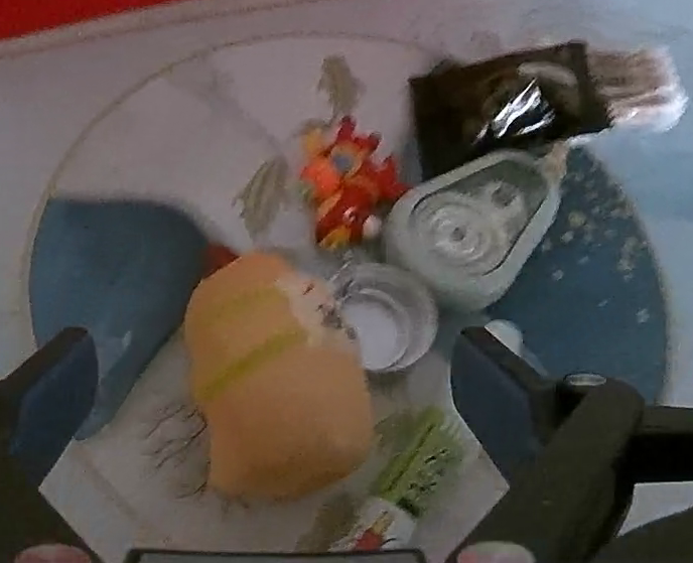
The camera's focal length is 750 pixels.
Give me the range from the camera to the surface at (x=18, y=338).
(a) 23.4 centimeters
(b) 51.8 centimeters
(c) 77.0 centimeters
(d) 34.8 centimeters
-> a
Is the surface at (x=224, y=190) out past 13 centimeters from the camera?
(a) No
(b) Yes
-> b
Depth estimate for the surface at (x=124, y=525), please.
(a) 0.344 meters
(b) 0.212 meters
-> b
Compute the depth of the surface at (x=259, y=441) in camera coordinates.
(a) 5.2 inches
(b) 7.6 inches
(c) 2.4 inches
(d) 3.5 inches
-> b
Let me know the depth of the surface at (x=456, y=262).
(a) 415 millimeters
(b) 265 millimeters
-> b
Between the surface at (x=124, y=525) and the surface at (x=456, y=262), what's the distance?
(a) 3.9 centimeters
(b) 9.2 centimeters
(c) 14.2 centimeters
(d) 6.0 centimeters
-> c
